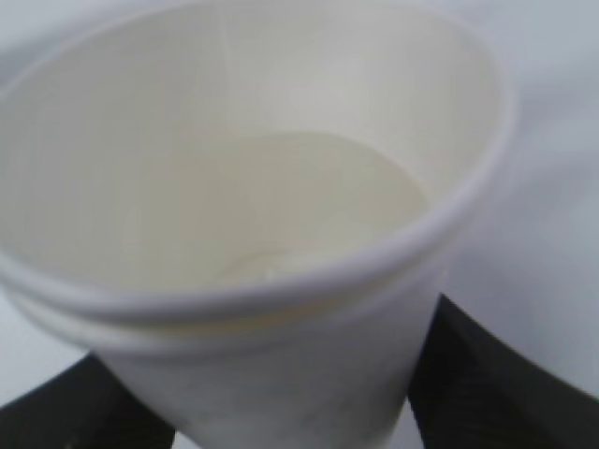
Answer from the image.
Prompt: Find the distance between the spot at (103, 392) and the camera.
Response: Relative to the camera, the spot at (103, 392) sits at a depth of 7.2 cm.

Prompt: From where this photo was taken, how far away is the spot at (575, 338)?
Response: Seen from the camera, the spot at (575, 338) lies at a depth of 16.0 cm.

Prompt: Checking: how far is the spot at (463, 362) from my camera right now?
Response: The distance between the lens and the spot at (463, 362) is 8.2 cm.

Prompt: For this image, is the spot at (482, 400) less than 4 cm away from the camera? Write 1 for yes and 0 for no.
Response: 0

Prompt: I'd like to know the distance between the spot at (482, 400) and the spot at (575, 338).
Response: The distance of the spot at (482, 400) from the spot at (575, 338) is about 10.7 cm.

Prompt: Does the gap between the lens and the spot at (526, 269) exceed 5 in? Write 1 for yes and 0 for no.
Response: 1

